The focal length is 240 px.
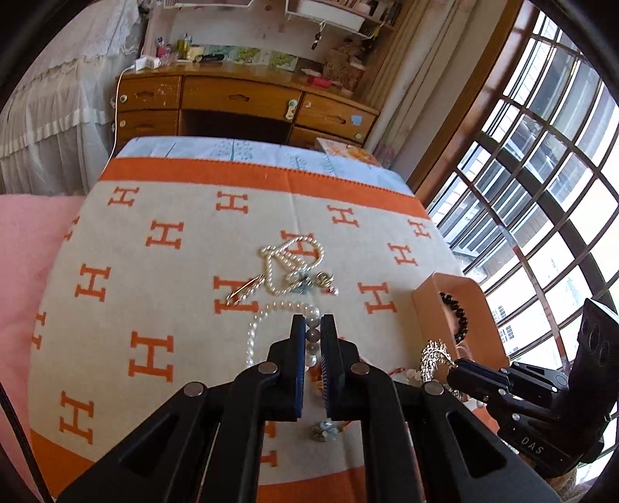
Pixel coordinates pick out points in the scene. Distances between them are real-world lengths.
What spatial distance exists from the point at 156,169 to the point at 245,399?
40.2 cm

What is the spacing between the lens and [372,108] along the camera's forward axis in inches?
33.83

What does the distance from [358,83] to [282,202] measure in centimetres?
101.1

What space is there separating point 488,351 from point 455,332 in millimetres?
71

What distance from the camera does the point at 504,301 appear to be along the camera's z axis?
554 millimetres

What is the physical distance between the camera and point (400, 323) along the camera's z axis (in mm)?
280

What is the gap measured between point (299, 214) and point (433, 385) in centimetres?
30.7

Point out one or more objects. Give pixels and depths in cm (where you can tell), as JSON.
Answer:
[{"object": "white bead bracelet", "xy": [271, 325]}, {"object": "orange blanket", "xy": [163, 271], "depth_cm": 22.5}, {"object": "gold comb", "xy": [435, 358]}]

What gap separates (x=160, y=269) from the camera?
226 mm

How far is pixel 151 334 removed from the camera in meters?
0.18

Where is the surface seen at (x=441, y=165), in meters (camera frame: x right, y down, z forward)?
(0.531, -0.386, 0.781)

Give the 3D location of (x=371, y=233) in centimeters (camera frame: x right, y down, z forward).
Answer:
(10.4, -4.7, 37.4)

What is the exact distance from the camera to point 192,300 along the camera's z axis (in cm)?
21.9

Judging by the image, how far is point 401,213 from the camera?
45.1 cm

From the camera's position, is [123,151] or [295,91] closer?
[123,151]

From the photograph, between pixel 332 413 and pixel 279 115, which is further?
pixel 279 115

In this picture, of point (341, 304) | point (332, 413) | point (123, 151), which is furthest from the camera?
point (123, 151)

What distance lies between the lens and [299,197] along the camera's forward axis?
0.37 metres
